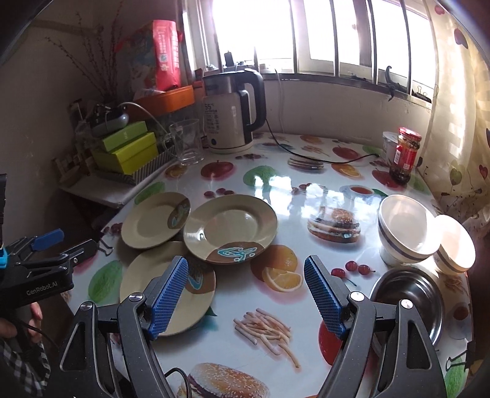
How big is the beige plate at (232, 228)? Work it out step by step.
Real span ≈ 14.5 cm
Opposite edges: (185, 243), (275, 215)
Span in pixels = √((275 − 185)² + (243 − 215)²) = 94 px
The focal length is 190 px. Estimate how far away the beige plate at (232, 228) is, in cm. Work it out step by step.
Distance from the camera = focal length × real span / span in pixels = 190 × 14.5 / 94 = 29.3 cm
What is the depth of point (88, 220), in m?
0.79
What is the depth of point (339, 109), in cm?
52.1
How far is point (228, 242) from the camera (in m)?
0.28
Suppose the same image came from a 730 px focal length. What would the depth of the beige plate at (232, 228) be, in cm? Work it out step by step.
Distance from the camera = focal length × real span / span in pixels = 730 × 14.5 / 94 = 112.6 cm
